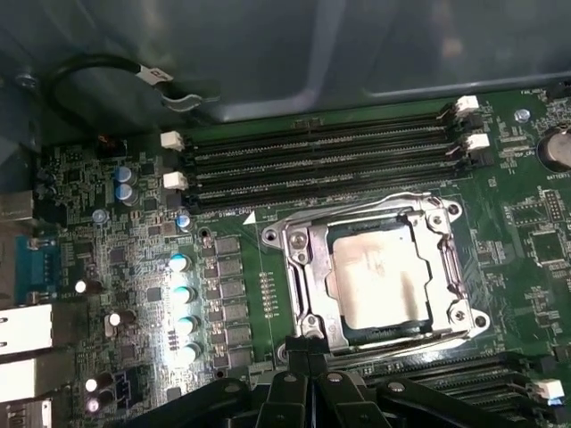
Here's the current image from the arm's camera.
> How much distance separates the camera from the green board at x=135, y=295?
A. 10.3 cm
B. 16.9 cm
B. 16.9 cm
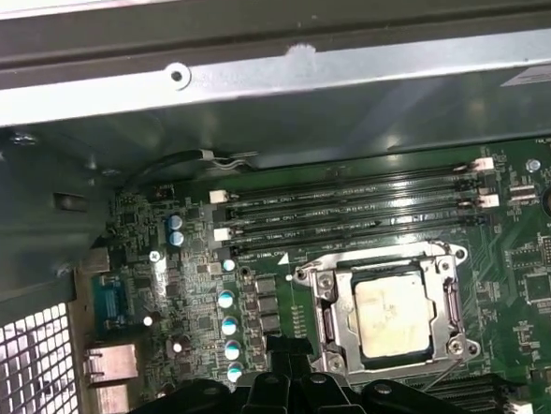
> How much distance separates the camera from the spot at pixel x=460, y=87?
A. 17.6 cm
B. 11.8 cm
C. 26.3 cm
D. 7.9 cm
B. 11.8 cm
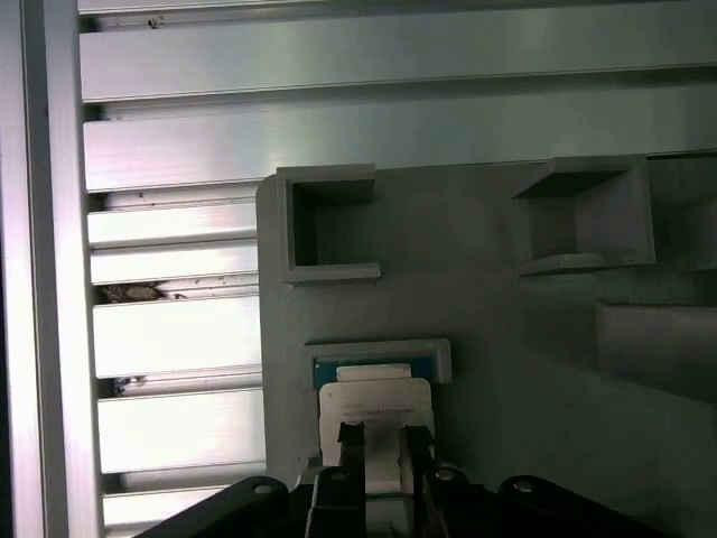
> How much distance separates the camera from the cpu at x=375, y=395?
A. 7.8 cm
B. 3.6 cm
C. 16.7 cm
C. 16.7 cm
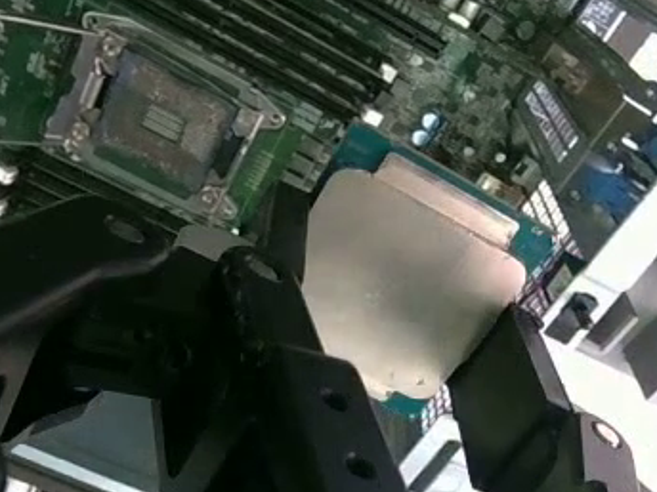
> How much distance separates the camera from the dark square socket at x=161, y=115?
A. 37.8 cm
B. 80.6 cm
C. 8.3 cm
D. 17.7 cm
A. 37.8 cm
